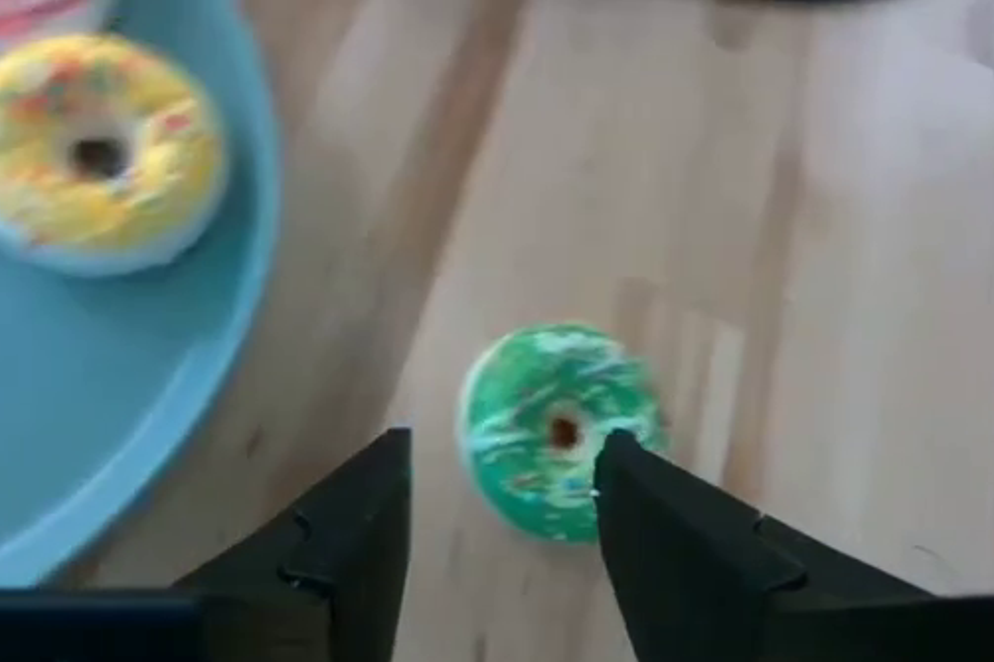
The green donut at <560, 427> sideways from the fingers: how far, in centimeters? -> Right by 1.2 centimeters.
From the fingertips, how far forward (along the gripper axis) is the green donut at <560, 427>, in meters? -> About 0.029 meters.
